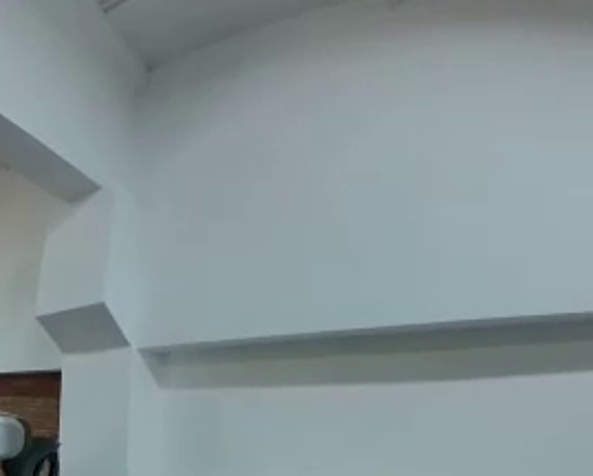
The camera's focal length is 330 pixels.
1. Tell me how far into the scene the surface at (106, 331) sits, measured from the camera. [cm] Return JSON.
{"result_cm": 107.4}
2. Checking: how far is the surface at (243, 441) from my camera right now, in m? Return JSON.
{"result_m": 1.015}
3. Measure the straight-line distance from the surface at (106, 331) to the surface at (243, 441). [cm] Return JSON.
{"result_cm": 67.0}
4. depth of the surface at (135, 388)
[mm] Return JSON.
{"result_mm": 1029}
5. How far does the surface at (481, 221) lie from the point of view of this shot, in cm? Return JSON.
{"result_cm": 105.5}
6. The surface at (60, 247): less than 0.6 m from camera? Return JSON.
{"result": false}
